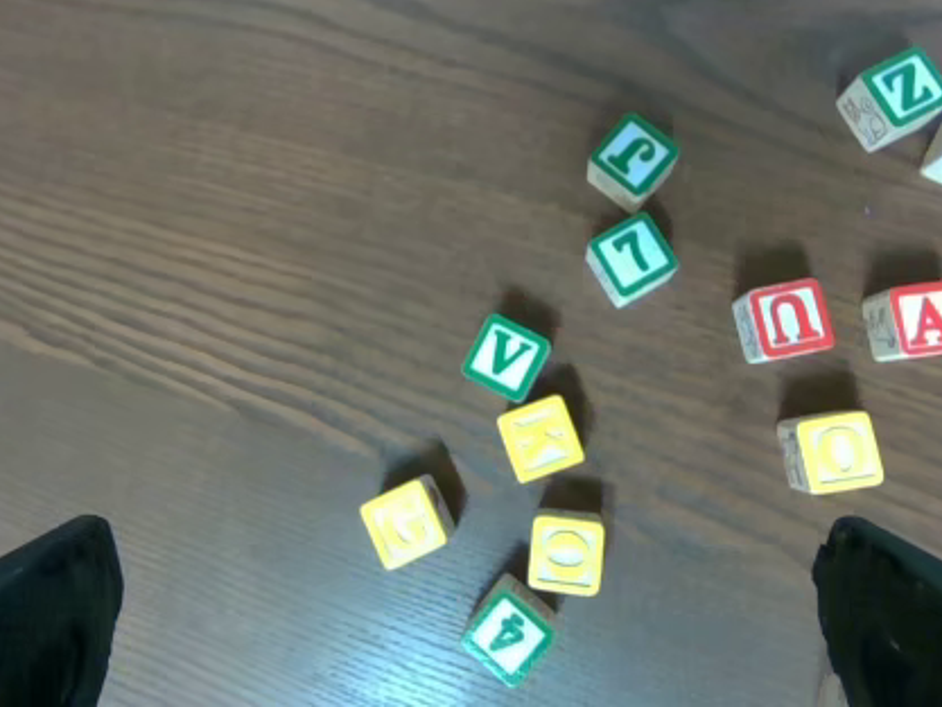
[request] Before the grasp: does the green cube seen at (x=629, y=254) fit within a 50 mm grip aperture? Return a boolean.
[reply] True
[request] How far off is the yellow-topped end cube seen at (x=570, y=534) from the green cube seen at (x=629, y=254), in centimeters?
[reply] 12.3 cm
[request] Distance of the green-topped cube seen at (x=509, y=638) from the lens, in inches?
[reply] 12.1 in
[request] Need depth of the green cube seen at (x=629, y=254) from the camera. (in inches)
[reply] 12.7 in
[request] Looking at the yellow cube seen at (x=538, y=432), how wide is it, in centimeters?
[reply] 3.0 cm
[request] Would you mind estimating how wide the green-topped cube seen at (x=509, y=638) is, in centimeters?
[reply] 3.2 cm
